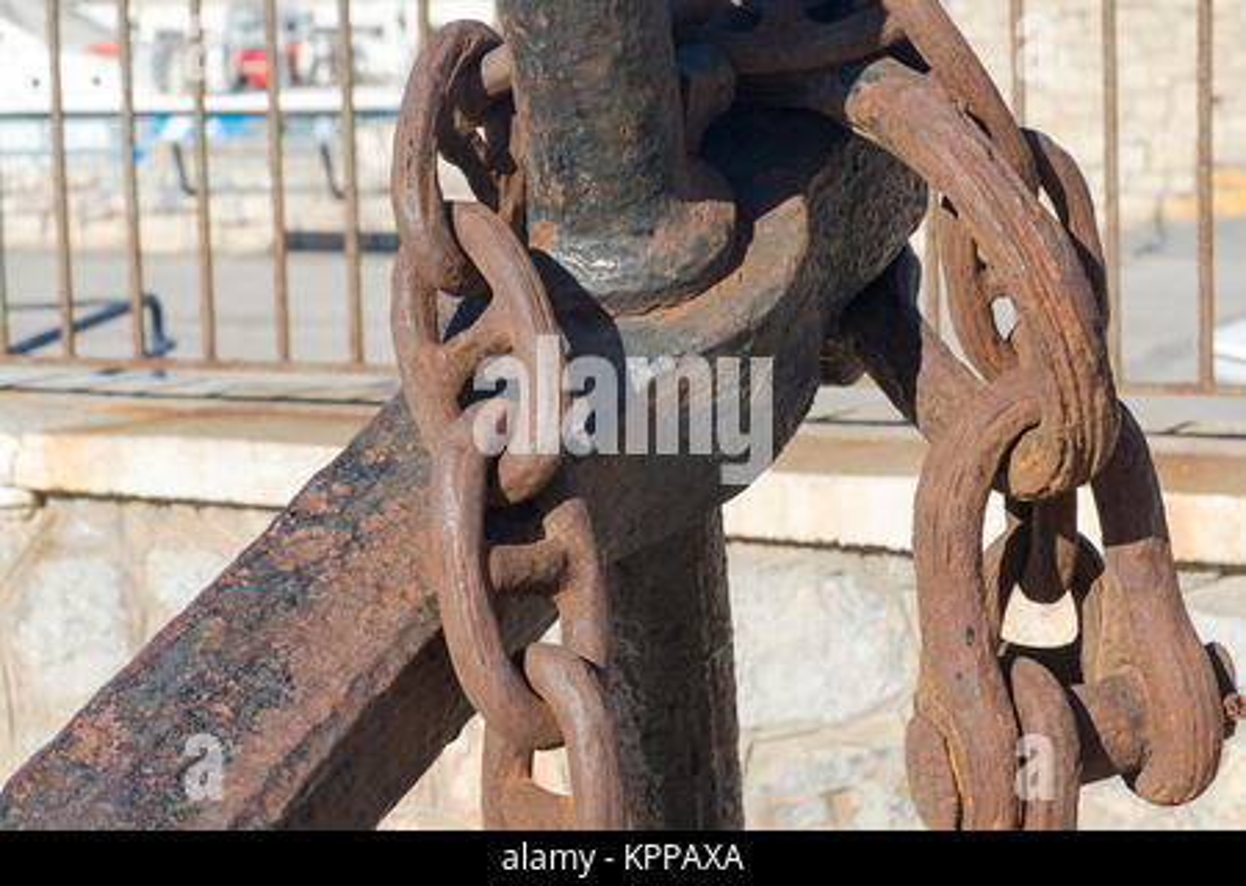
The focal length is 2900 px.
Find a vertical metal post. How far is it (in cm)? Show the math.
Pixel: (676, 682)
Edges: (671, 535), (682, 829)
Span in pixels = √((682 − 671)² + (829 − 535)²) = 294 px
True span ≈ 28.0 cm
Distance = focal length × true span ÷ span in pixels = 2900 × 28.0 ÷ 294 = 276.2 cm
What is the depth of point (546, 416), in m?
2.213
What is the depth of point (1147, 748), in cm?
231.9
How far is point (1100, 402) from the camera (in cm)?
228.3
